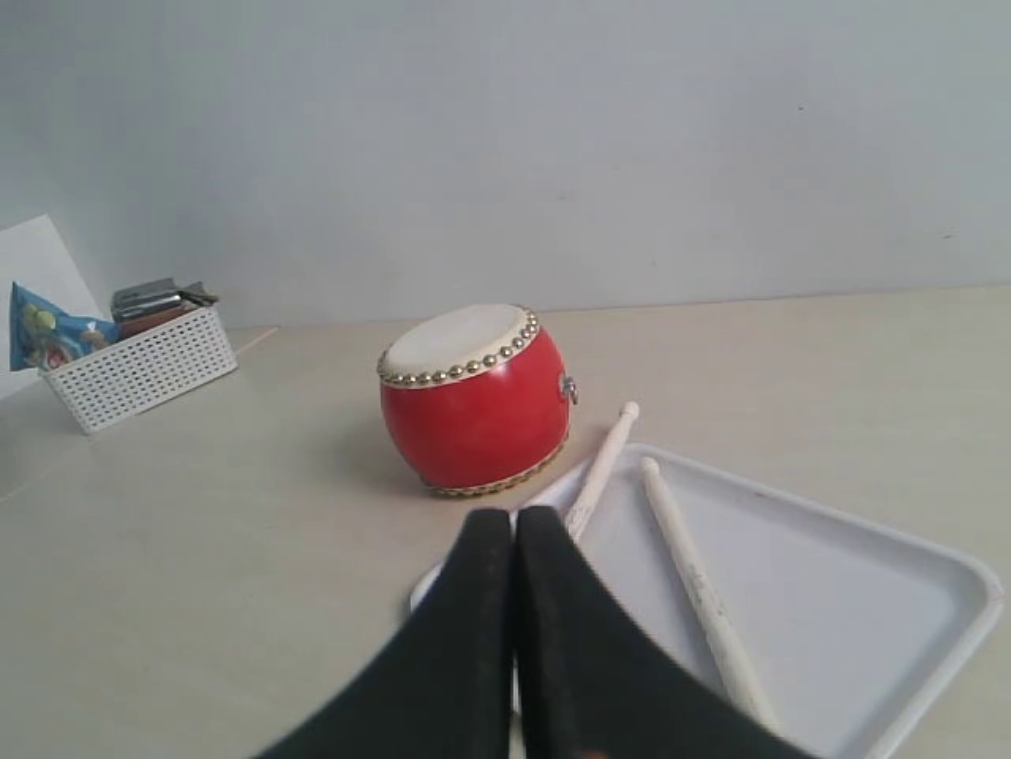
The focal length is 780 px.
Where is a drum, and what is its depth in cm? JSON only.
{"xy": [476, 386], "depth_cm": 51.4}
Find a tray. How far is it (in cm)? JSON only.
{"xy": [858, 617], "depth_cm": 36.6}
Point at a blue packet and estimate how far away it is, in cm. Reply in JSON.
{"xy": [51, 339], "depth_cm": 95.0}
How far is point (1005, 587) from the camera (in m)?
0.359
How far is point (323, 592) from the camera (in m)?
0.512
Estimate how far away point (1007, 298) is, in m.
0.597
